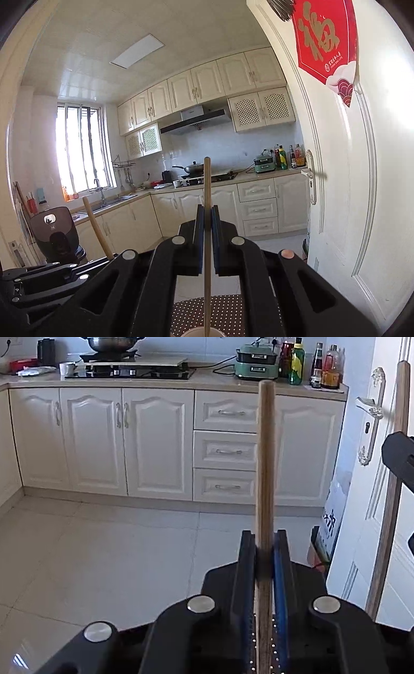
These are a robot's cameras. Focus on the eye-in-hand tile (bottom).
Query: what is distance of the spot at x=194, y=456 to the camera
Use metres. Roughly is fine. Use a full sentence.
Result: The z-distance from the camera to the spot at x=194, y=456 is 1.79 metres.
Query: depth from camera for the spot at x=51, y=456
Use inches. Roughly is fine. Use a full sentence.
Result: The camera is separated from the spot at x=51, y=456 by 74 inches.
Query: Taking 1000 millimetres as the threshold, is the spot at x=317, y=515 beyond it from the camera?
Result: yes
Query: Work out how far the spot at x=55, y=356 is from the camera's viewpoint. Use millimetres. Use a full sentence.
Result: From where the picture was taken, the spot at x=55, y=356 is about 2006 millimetres away.
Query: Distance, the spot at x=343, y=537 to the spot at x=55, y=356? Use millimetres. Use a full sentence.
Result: The 3D distance between the spot at x=343, y=537 and the spot at x=55, y=356 comes to 2160 millimetres.
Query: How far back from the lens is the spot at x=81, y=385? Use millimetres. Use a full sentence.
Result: Along the camera's viewing axis, the spot at x=81, y=385 is 1633 millimetres out.
